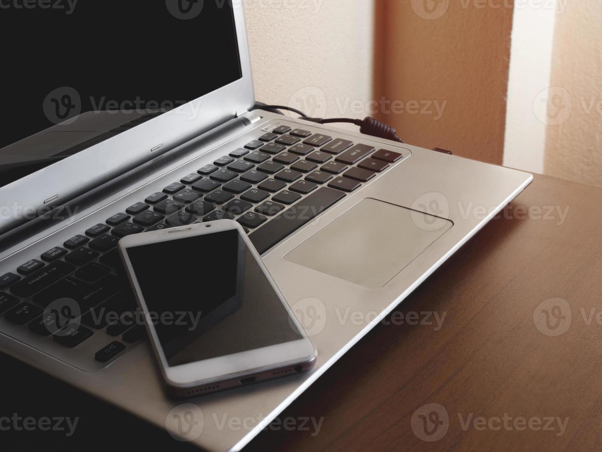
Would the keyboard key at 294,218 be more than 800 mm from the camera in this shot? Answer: No.
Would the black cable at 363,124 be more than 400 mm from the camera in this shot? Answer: Yes.
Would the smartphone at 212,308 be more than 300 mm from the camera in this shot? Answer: Yes.
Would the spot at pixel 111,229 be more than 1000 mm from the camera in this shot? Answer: No.
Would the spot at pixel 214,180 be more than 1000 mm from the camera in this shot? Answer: No.
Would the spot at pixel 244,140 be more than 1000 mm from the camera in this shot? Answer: No.
